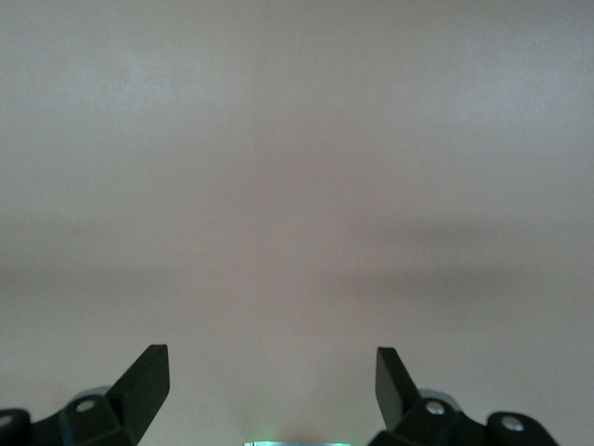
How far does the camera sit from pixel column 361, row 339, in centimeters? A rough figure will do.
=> 59
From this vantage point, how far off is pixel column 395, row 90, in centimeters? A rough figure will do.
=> 50
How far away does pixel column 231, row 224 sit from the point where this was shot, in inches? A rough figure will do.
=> 21
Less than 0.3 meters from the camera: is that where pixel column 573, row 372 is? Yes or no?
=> no
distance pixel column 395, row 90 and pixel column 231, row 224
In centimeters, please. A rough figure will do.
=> 31
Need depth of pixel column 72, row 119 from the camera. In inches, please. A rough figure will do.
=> 20
